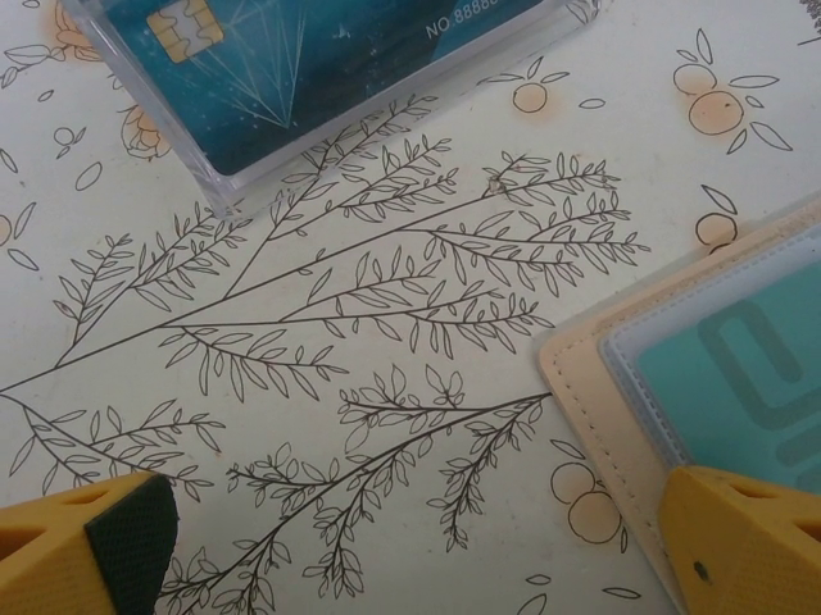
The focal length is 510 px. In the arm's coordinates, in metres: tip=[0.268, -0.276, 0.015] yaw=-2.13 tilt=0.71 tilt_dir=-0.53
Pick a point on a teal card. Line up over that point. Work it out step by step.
Teal card: at (757, 372)
Spot straight below the gripper: (416, 491)
Offset right in the image ≈ 0.067 m
Offset up in the image ≈ 0.022 m
Image right, in the arm's axes = (cos(yaw), sin(yaw)) = (cos(-2.13), sin(-2.13)) = (-0.531, -0.848)
Image up, in the arm's axes = (-sin(yaw), cos(yaw)) = (0.848, -0.531)
Move = offset right × image right + offset up × image up = 0.067 × (-0.531, -0.848) + 0.022 × (0.848, -0.531) = (-0.017, -0.068) m
Target = tip + move = (0.268, -0.276) + (-0.017, -0.068) = (0.251, -0.344) m
Length of the move = √((-0.017)² + (-0.068)²) = 0.070 m
Lined up to begin with (within 0.02 m)? 0.070 ≥ 0.02, so no
